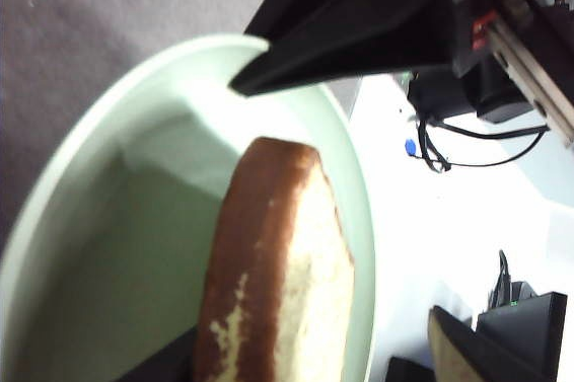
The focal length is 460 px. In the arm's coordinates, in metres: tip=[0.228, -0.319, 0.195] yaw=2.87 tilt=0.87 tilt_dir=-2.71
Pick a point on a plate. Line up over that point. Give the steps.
Plate: at (121, 260)
Going straight down, the gripper lands at: (333, 320)
Error right in the image ≈ -0.038 m
Error up in the image ≈ 0.017 m
Image right, in the arm's axes = (cos(yaw), sin(yaw)) = (cos(2.87), sin(2.87)) = (-0.963, 0.268)
Image up, in the arm's axes = (-sin(yaw), cos(yaw)) = (-0.268, -0.963)
Move = error right * image right + error up * image up = -0.038 * (-0.963, 0.268) + 0.017 * (-0.268, -0.963) = (0.032, -0.027) m
New position = tip + move = (0.228, -0.319) + (0.032, -0.027) = (0.260, -0.346) m
Distance to move = sqrt(0.032^2 + (-0.027)^2) = 0.042 m
Lined up to begin with (within 0.02 m)? 0.042 >= 0.02, so no
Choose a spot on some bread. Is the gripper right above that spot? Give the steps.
Bread: at (273, 302)
Going straight down, the gripper lands at: (333, 320)
Error right in the image ≈ -0.038 m
Error up in the image ≈ 0.006 m
Image right, in the arm's axes = (cos(yaw), sin(yaw)) = (cos(2.87), sin(2.87)) = (-0.963, 0.268)
Image up, in the arm's axes = (-sin(yaw), cos(yaw)) = (-0.268, -0.963)
Move = error right * image right + error up * image up = -0.038 * (-0.963, 0.268) + 0.006 * (-0.268, -0.963) = (0.035, -0.016) m
New position = tip + move = (0.228, -0.319) + (0.035, -0.016) = (0.263, -0.335) m
Distance to move = sqrt(0.035^2 + (-0.016)^2) = 0.038 m
Lined up (within 0.02 m)? 0.038 >= 0.02, so no
